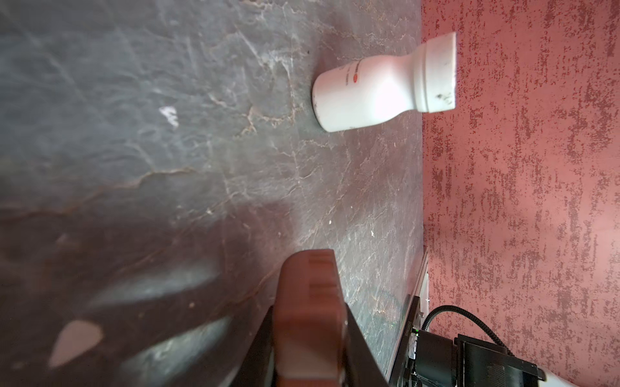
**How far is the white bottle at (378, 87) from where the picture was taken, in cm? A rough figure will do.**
11 centimeters

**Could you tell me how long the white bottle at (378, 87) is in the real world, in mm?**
72 millimeters

